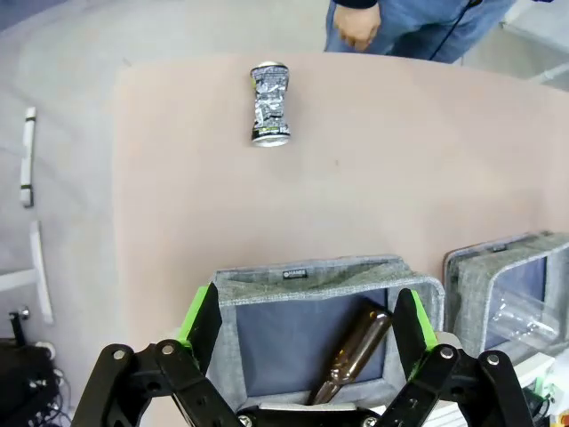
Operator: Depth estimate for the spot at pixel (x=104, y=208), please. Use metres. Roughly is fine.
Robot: Depth: 1.24 m.
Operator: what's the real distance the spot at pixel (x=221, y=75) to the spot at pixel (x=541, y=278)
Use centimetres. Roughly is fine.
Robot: About 67 cm.
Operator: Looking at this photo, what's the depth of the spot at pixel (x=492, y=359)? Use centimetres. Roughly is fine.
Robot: The spot at pixel (x=492, y=359) sits about 9 cm away.
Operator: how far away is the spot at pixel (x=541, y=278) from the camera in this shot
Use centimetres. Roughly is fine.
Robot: The spot at pixel (x=541, y=278) sits about 47 cm away.
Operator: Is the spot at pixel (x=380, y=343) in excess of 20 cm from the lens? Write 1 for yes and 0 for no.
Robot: 1
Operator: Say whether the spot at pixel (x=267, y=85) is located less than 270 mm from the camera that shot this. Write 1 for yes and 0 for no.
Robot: 0
